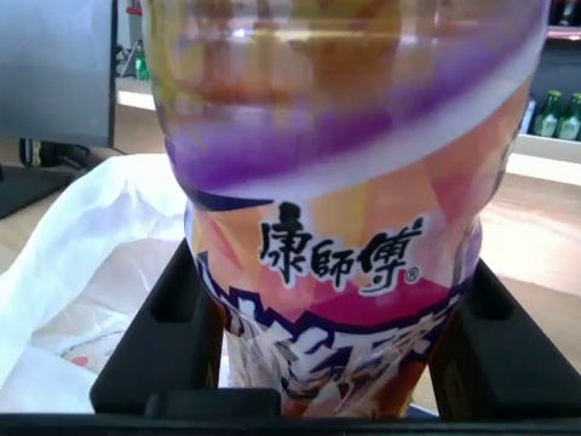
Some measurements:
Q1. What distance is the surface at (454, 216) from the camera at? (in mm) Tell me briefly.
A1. The camera is separated from the surface at (454, 216) by 65 millimetres.

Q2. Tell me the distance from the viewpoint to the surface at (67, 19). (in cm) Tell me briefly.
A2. Relative to the camera, the surface at (67, 19) sits at a depth of 54.7 centimetres.

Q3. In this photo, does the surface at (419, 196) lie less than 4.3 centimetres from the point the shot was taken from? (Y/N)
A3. N

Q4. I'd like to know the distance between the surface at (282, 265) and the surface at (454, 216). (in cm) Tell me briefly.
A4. From the surface at (282, 265) to the surface at (454, 216) it is 2.9 centimetres.

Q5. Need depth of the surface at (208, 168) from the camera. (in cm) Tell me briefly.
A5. The camera sees the surface at (208, 168) at a depth of 6.2 centimetres.

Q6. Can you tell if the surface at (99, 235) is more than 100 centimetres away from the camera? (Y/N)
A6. N

